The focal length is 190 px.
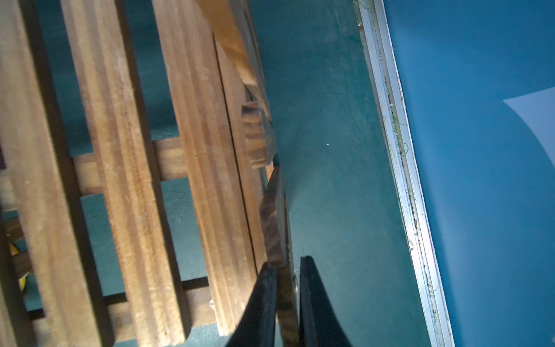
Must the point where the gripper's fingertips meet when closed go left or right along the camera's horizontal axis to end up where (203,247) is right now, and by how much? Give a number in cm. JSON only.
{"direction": "left", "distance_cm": 4.5}

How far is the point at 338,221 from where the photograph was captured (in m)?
0.25

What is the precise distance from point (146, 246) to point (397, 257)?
27.8 cm

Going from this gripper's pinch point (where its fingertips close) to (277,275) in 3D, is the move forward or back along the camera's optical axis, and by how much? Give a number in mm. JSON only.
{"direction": "back", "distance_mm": 20}

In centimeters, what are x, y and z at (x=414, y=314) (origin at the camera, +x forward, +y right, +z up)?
(25.6, 18.1, -18.1)

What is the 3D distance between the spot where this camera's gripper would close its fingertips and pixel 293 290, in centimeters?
2.3

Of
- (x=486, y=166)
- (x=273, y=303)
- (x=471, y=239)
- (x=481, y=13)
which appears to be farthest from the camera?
(x=471, y=239)

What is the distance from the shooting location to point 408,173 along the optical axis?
248mm

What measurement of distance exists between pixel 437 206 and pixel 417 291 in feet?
0.35

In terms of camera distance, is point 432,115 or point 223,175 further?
point 432,115

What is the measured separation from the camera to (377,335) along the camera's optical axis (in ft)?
0.84

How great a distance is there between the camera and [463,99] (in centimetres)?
20.7

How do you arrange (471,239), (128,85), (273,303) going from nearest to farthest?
(273,303) < (128,85) < (471,239)

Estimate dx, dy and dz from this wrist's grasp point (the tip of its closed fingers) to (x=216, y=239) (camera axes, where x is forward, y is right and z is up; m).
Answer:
(0.010, -0.037, 0.015)

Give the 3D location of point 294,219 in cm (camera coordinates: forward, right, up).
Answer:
(24.4, 2.2, -6.0)

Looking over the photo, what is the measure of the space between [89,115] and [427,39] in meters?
0.32

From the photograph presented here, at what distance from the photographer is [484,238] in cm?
22.2

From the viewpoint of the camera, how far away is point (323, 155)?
0.24 metres

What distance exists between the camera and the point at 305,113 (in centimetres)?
23.8

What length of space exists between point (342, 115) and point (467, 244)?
213mm

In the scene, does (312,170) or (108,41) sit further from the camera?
(312,170)

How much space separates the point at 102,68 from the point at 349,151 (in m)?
0.23

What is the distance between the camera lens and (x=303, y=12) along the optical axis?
0.760 ft

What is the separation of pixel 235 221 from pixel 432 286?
0.30 metres

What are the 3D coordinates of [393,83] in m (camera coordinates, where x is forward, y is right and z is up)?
(0.242, 0.145, 0.097)

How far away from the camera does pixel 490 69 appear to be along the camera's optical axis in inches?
7.08

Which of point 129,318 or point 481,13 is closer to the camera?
point 129,318
